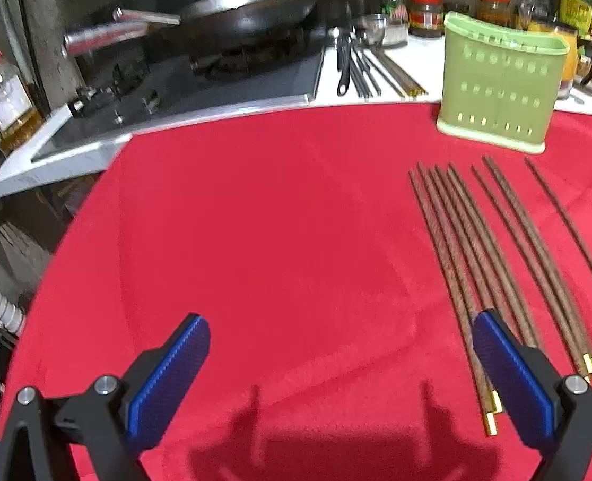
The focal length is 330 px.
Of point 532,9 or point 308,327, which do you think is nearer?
point 308,327

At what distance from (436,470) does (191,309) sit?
0.212 metres

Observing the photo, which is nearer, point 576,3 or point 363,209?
point 363,209

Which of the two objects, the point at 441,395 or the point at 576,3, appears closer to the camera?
the point at 441,395

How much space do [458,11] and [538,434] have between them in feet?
2.776

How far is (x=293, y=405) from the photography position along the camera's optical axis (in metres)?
0.192

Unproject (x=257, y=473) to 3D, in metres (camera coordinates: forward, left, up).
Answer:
(0.165, 0.029, -0.144)

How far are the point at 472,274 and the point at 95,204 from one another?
1.449 feet

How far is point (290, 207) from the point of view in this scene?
0.305 m

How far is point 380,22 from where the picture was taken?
578mm

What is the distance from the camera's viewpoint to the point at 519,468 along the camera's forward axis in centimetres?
12.7

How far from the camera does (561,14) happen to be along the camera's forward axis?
468mm

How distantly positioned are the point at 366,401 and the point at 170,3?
3.093ft

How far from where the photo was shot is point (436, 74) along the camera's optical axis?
18.53 inches

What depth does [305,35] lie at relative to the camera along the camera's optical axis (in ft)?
2.205

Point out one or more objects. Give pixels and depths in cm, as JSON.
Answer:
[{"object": "red cloth", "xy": [261, 240], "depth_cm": 28.6}, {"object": "green perforated utensil holder", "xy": [500, 81], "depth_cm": 26.3}]

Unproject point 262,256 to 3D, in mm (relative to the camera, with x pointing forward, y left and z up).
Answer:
(275, 28, -13)

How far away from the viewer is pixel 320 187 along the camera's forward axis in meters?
0.317
